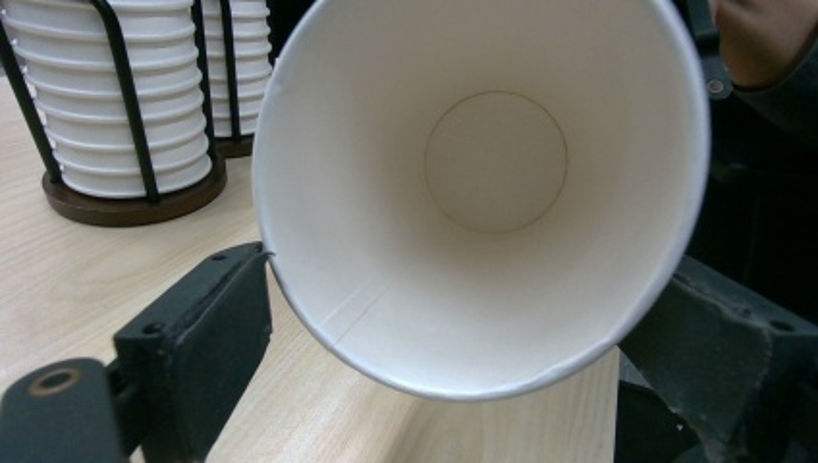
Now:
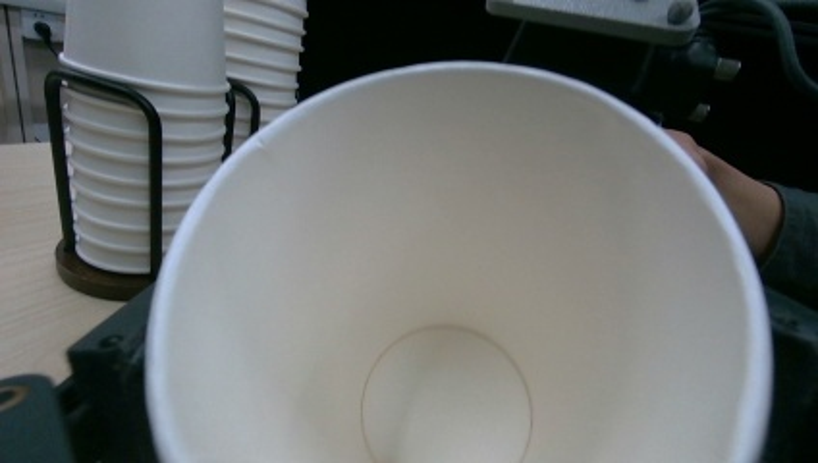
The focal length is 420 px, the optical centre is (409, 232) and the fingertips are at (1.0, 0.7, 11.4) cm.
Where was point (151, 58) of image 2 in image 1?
out of view
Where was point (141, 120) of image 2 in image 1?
[94, 17]
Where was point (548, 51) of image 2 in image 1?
out of view
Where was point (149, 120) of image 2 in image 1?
[103, 16]
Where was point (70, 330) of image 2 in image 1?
[78, 259]
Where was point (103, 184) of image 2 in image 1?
[71, 100]
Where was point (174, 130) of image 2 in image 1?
[135, 27]
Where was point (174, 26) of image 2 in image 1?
out of view
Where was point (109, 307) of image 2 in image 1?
[112, 234]
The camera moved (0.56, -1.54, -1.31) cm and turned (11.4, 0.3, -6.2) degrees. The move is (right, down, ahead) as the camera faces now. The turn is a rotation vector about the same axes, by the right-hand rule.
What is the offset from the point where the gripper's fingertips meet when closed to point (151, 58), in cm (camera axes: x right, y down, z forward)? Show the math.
Match in image 1: out of view, so can't triangulate
Estimated depth ≈ 22.2 cm
Right of the camera ≈ -13.8 cm
Down from the camera ≈ -9.3 cm
From the fingertips = (right, down, depth) - fingertips = (-13.8, -9.3, 22.2) - (1.0, 0.7, 11.4) = (-14.8, -10.0, 10.8) cm
If I closed now, would that point be between the fingertips? no
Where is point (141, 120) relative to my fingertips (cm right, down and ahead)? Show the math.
Match in image 1: (94, 17)
Lens distortion: small
With the camera's turn undone = (94, 17) rotated by (-11.4, -0.3, 6.2) degrees = (136, 84)
Shift in y = 84 - 120 = -36 px
Pixels from centre = 84 - 232 = -148 px
Depth = (focal length * move down - pixels from centre * move ahead) / shift = (420 * (-1.54) - (-148) * (-1.31)) / (-36) = (-646.8 - 193.88) / (-36) = -840.68 / (-36) = 23.4 cm
Right of the camera = (x - centre x) * depth / focal length = (141 - 409) * 23.4 / 420 = -14.9 cm
Down from the camera = (y - centre y) * depth / focal length = (120 - 232) * 23.4 / 420 = -6.2 cm
From the fingertips = (right, down, depth) - fingertips = (-14.9, -6.2, 23.4) - (1.0, 0.7, 11.4) = (-15.9, -6.9, 12.0) cm
If I closed now, would that point be between the fingertips? no
